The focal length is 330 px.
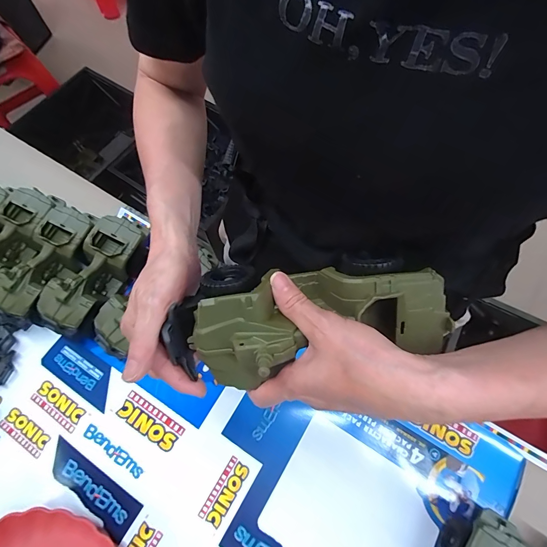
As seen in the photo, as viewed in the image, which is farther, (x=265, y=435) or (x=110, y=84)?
(x=110, y=84)

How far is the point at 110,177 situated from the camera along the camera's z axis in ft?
3.665

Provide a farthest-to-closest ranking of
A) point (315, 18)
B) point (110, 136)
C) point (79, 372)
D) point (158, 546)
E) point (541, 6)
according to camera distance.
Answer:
point (110, 136) > point (79, 372) > point (158, 546) > point (315, 18) > point (541, 6)

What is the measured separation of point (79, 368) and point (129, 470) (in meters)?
0.162

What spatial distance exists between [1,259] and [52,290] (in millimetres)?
119

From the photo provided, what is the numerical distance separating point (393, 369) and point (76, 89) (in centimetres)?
152.7

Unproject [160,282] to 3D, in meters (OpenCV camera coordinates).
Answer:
(-0.085, 0.007, 0.248)

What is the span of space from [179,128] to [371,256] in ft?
0.753

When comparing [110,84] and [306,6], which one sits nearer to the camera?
[306,6]

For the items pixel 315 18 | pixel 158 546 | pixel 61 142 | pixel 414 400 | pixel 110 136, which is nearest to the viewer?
pixel 315 18

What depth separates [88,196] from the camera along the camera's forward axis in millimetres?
1072

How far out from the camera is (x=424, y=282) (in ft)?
0.714

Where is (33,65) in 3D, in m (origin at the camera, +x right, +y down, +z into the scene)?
(-0.852, -0.739, 1.171)

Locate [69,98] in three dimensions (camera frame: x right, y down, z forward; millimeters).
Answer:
(-768, -658, 1240)

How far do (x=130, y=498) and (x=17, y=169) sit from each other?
0.852m

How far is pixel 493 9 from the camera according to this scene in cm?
12.2

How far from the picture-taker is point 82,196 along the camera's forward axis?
1056 mm

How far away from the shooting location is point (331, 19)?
145 millimetres

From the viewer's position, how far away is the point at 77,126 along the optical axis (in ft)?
4.269

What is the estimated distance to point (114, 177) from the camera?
112.9 cm

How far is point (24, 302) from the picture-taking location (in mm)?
454

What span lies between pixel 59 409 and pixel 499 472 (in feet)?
1.965

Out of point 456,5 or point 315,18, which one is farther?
point 315,18
